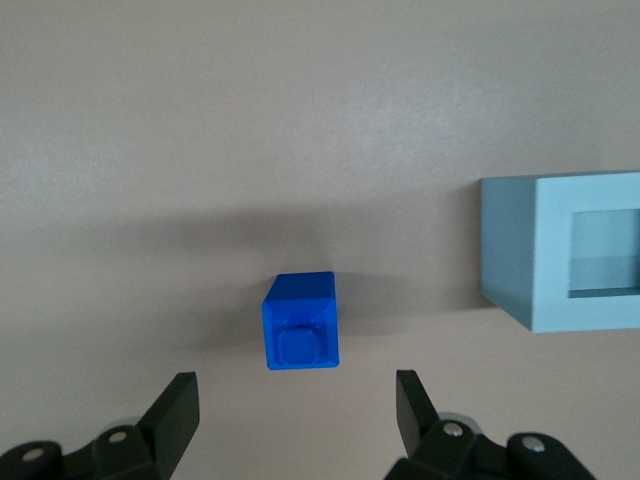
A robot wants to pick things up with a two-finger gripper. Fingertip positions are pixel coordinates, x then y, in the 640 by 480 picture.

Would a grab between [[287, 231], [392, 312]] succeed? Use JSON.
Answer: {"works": false, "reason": "slips"}

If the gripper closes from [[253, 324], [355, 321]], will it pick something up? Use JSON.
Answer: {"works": true}

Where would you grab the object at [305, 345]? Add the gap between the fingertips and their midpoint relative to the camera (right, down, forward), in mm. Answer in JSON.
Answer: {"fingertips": [[253, 322], [353, 316]], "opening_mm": 68, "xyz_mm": [-14, 53, 260]}

